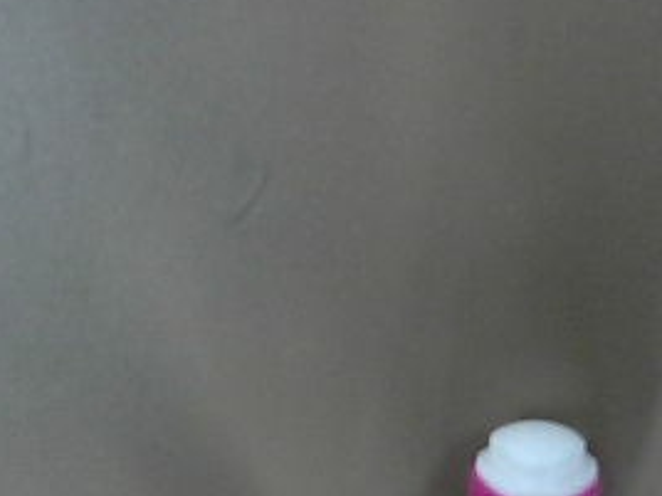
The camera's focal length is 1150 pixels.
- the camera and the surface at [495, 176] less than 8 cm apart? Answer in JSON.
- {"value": false}
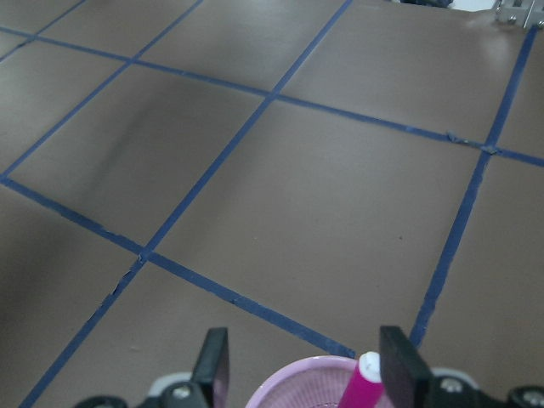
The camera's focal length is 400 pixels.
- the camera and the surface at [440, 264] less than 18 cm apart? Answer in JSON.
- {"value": false}
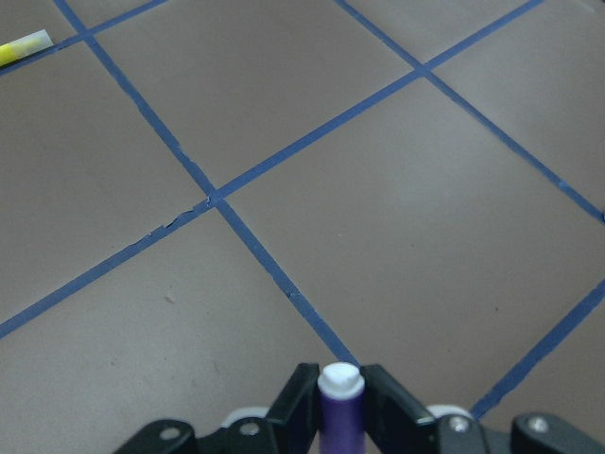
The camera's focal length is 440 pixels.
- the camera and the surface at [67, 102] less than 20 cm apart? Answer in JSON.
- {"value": false}
